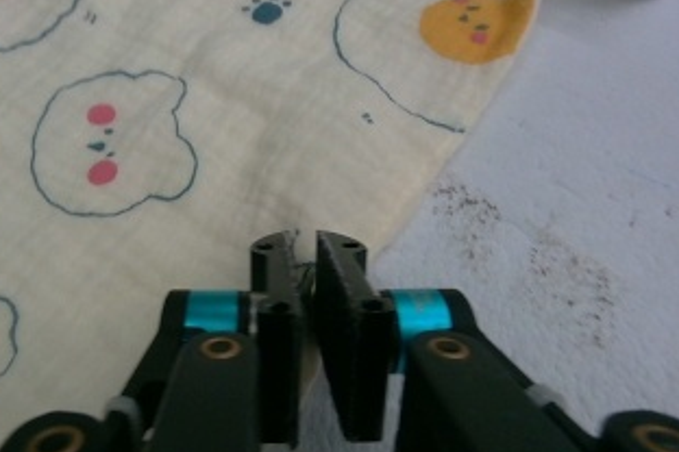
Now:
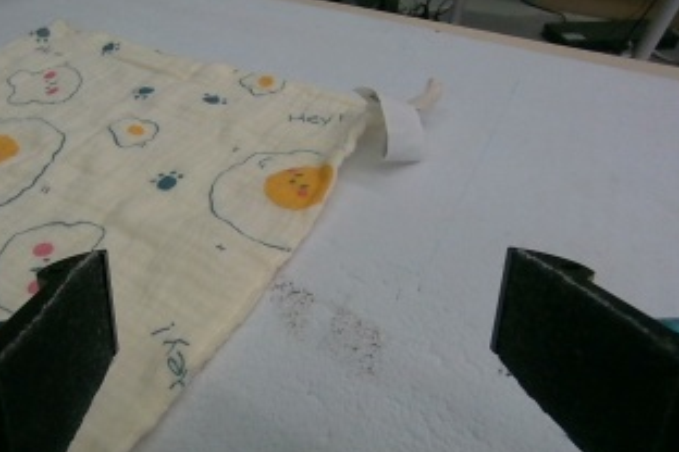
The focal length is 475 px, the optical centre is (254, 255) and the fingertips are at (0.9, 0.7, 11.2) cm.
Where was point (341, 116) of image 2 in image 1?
out of view
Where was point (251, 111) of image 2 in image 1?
out of view
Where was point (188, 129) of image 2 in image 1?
out of view
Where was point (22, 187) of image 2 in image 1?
[59, 13]
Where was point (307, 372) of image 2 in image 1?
[496, 335]
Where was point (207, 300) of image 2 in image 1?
[349, 201]
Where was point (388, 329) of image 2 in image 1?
[622, 274]
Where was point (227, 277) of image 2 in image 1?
[378, 166]
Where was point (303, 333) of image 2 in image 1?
[486, 270]
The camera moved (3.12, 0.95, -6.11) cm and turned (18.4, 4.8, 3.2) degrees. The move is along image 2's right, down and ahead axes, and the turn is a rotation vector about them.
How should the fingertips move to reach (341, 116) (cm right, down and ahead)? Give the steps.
Same point in image 1: out of view, so can't triangulate
Depth by eye ≈ 28.2 cm
Right of the camera = (x - centre x) · depth / focal length = (341 - 254) · 28.2 / 475 = 5.2 cm
Down from the camera = (y - centre y) · depth / focal length = (116 - 255) · 28.2 / 475 = -8.3 cm
Offset = (right, down, depth) - fingertips = (5.2, -8.3, 28.2) - (0.9, 0.7, 11.2) = (4.3, -9.0, 17.0) cm
Is that point where the fingertips would close? no
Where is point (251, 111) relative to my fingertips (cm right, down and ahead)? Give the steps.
Same point in image 1: out of view, so can't triangulate
Depth by eye ≈ 28.6 cm
Right of the camera = (x - centre x) · depth / focal length = (251 - 254) · 28.6 / 475 = -0.2 cm
Down from the camera = (y - centre y) · depth / focal length = (111 - 255) · 28.6 / 475 = -8.7 cm
Offset = (right, down, depth) - fingertips = (-0.2, -8.7, 28.6) - (0.9, 0.7, 11.2) = (-1.1, -9.4, 17.4) cm
Is that point where the fingertips would close? no
